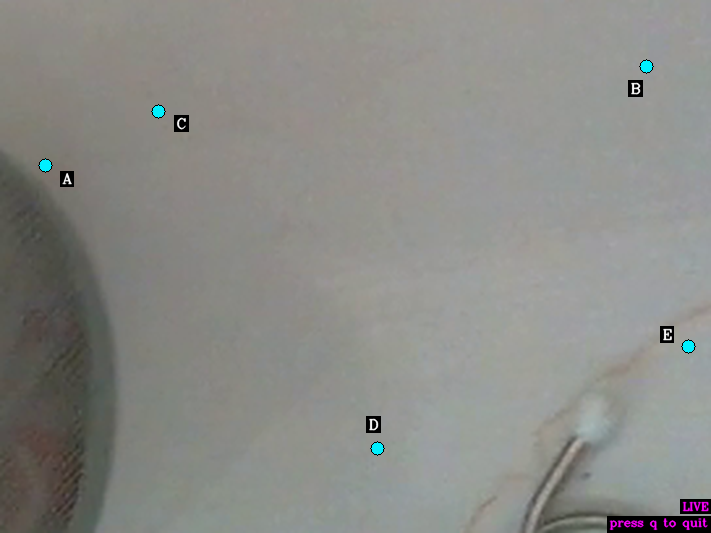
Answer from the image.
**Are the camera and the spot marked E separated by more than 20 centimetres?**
Yep

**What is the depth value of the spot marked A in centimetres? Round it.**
33

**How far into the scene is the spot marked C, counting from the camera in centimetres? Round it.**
33

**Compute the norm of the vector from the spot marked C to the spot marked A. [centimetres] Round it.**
4

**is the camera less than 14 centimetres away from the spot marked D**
Nope

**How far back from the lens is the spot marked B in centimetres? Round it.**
29

